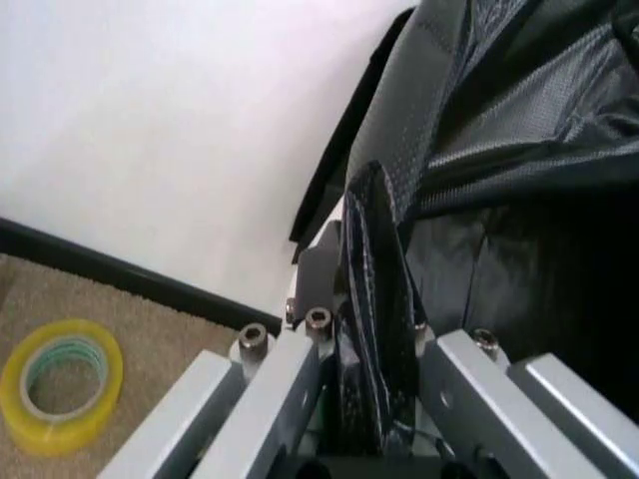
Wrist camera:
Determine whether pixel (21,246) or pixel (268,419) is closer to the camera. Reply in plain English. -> I'd say pixel (268,419).
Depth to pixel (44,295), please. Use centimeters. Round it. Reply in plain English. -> 46 cm.
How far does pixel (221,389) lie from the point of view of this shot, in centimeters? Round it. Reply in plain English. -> Its depth is about 8 cm.
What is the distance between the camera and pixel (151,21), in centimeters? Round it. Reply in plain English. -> I'd say 32 cm.
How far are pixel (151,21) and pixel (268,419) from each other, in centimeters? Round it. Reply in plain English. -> Looks like 36 cm.
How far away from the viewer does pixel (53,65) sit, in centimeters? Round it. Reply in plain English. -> Roughly 34 cm.
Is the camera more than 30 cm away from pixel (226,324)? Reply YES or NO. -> YES.
